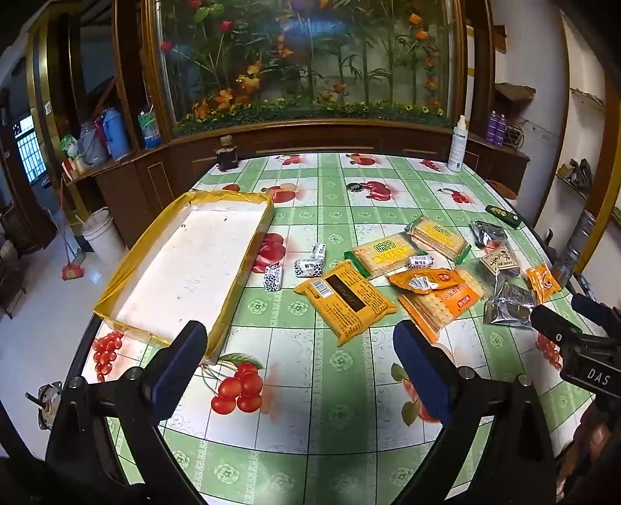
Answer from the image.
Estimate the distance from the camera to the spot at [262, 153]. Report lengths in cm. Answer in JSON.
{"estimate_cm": 128.3}

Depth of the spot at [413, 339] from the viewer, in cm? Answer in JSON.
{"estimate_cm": 9.0}

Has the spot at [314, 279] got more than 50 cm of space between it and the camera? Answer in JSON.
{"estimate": false}

